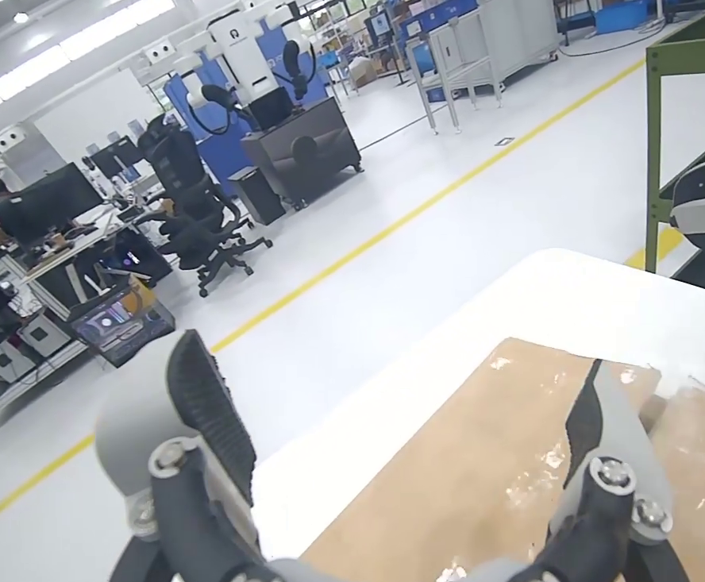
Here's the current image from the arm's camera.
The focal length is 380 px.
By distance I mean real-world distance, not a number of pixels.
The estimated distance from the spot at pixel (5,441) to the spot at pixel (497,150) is 3.9 metres.
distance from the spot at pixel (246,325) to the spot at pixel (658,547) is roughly 2.3 metres
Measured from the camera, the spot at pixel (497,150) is 2.8 metres away.
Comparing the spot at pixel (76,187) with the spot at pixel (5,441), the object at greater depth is the spot at pixel (76,187).
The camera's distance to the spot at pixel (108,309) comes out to 2.6 metres.
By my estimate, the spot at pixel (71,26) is 5.9 metres from the camera.
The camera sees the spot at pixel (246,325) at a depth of 2.3 metres.
